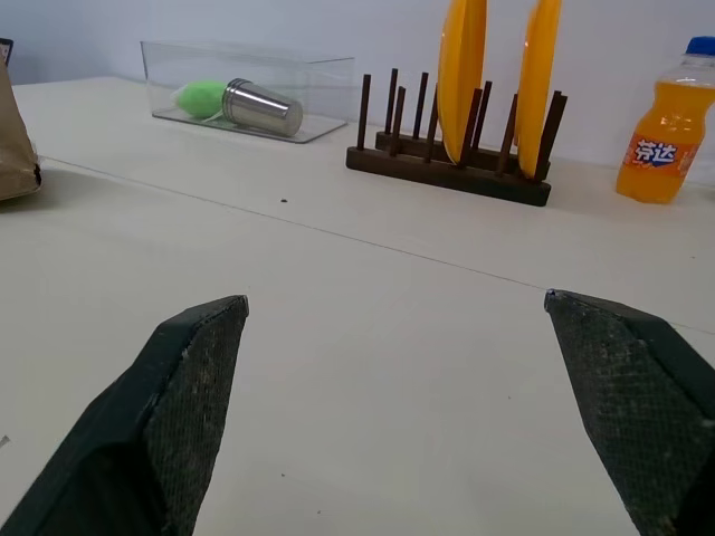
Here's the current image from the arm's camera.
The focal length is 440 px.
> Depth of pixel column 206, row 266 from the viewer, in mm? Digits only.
268
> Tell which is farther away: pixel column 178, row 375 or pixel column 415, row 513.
pixel column 415, row 513
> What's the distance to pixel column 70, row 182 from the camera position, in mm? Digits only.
364
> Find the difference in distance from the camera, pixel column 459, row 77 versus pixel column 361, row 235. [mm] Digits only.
54
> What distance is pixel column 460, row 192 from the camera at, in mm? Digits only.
439
